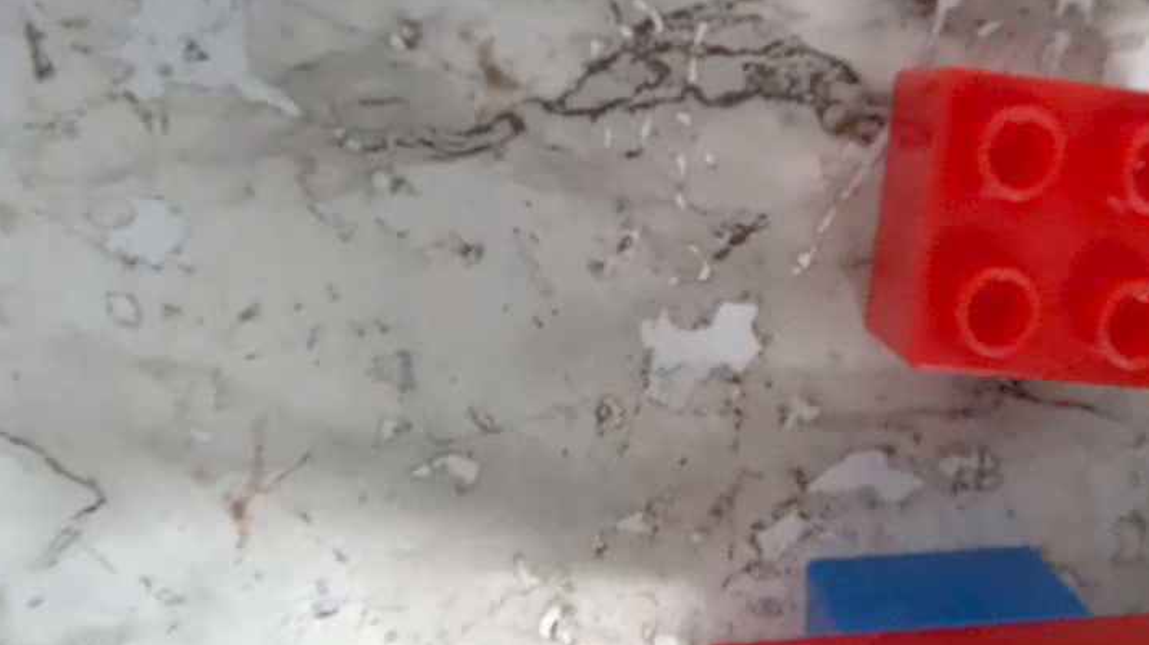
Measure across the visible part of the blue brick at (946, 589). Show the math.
Physical size ≈ 3.3 cm
Opposite edges: (807, 600), (1064, 581)
Apparent size = sqrt((1064 - 807)^2 + (600 - 581)^2) = 258 px
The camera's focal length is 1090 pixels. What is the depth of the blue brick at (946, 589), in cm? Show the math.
Depth = focal length * physical size / apparent size = 1090 * 3.3 / 258 = 13.9 cm
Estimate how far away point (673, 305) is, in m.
0.138
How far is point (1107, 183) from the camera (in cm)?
12.0
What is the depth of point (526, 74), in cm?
13.2
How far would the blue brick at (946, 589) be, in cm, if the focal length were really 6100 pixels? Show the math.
Depth = focal length * physical size / apparent size = 6100 * 3.3 / 258 = 78.0 cm
